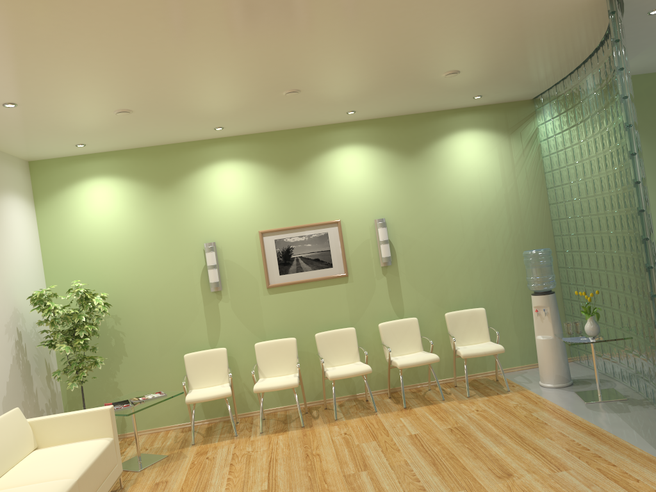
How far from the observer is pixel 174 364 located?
671cm

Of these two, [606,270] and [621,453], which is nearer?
[621,453]

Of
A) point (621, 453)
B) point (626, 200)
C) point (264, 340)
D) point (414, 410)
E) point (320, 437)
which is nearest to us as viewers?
point (621, 453)

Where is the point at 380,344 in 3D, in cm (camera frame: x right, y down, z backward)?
(64, 120, -695)

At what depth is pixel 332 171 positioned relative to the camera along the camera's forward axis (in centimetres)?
692

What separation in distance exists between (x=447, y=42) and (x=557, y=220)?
132 inches

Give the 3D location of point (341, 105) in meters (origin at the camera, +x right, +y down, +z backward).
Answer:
(0.15, -1.51, -6.09)

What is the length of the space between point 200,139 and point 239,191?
2.52 ft

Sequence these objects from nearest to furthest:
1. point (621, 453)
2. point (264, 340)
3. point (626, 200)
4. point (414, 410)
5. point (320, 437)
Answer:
point (621, 453)
point (626, 200)
point (320, 437)
point (414, 410)
point (264, 340)

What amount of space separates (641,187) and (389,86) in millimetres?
2563

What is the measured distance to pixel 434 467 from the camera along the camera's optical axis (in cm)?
453

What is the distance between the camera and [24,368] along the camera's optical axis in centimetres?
576

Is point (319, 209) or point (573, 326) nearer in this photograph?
point (573, 326)

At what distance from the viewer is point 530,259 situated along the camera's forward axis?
6.23 metres

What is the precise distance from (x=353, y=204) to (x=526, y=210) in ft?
7.23

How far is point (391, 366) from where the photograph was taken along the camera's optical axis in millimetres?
6952

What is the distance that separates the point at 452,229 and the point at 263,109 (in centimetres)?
279

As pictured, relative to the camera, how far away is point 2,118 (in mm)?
4863

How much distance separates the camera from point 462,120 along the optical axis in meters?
7.09

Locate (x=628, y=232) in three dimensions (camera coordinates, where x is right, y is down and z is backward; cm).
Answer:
(275, -13, -521)

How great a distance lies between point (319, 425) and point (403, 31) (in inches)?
158

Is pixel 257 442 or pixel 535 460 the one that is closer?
pixel 535 460

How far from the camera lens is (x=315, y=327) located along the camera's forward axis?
6.87 meters
